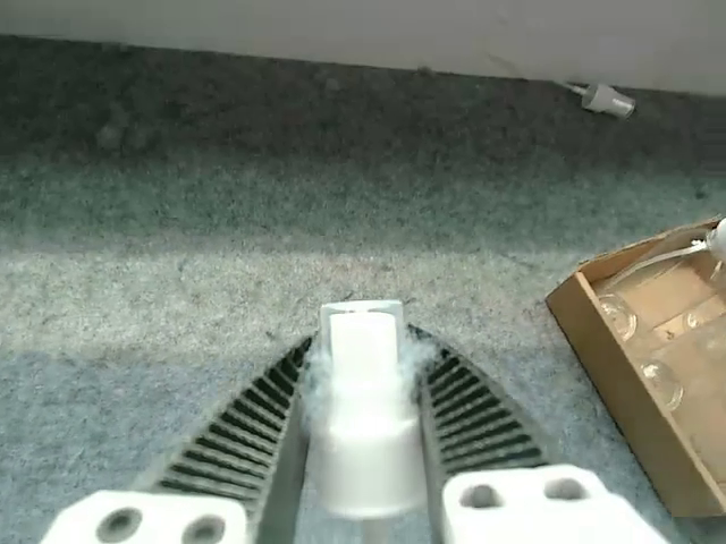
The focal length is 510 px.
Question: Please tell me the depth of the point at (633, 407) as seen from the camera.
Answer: About 0.307 meters

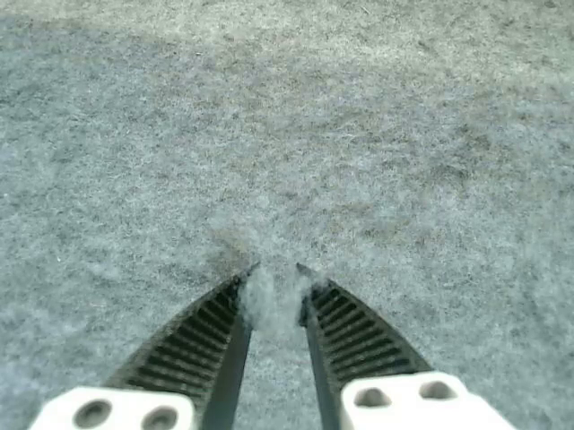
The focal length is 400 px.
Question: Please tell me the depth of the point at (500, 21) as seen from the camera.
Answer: About 0.229 meters

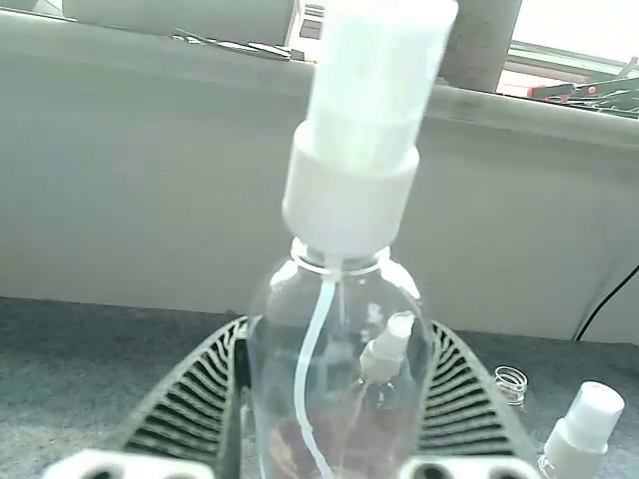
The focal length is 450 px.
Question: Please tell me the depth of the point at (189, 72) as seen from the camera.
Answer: About 0.390 meters

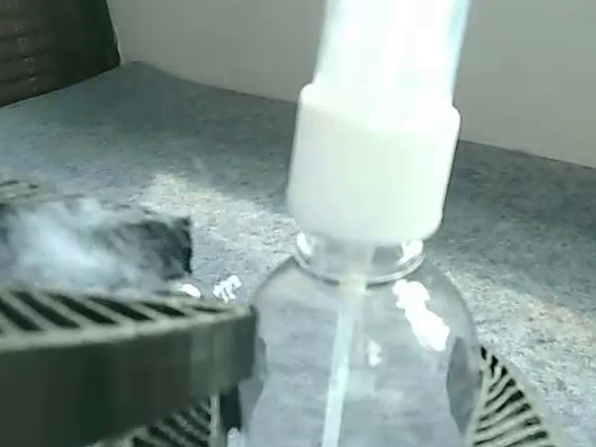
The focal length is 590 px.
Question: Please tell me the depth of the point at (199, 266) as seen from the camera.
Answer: About 0.371 meters

